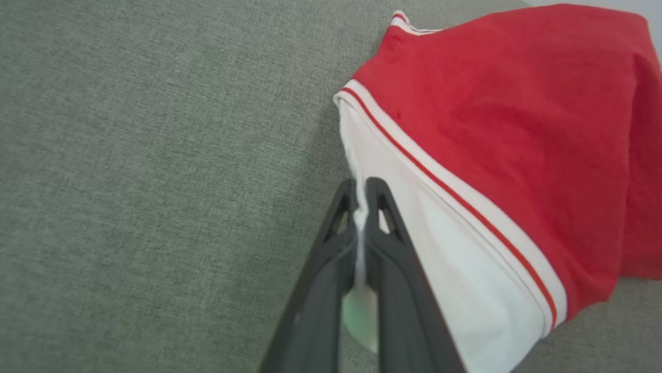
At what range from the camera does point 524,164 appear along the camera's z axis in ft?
0.500

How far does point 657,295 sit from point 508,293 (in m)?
0.156

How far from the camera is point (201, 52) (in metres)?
0.172

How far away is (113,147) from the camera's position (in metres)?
0.144

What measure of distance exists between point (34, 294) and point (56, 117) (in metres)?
0.067

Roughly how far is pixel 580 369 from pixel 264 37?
0.239m

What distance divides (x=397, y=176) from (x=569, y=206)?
78 millimetres

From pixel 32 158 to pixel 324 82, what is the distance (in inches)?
5.10

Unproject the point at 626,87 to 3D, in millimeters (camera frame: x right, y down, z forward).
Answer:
(128, -42, 138)

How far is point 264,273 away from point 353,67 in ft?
0.403

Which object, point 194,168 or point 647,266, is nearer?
point 194,168

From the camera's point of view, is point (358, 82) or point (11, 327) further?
point (358, 82)

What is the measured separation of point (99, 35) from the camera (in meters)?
0.159

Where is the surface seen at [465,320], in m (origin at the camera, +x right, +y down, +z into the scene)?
(0.049, 0.048, 0.128)

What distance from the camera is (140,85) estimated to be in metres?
0.156

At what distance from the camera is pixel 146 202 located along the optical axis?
14.1 cm

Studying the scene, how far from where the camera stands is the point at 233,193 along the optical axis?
0.152 m

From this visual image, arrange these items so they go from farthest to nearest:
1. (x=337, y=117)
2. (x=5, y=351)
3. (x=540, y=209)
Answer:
(x=337, y=117) > (x=540, y=209) > (x=5, y=351)

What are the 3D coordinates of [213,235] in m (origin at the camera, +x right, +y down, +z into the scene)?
(-0.046, 0.019, 0.144)

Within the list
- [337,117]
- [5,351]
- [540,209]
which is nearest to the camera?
[5,351]

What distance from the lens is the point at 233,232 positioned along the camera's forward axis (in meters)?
0.147

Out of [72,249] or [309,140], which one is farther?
[309,140]

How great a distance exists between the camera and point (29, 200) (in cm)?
13.0
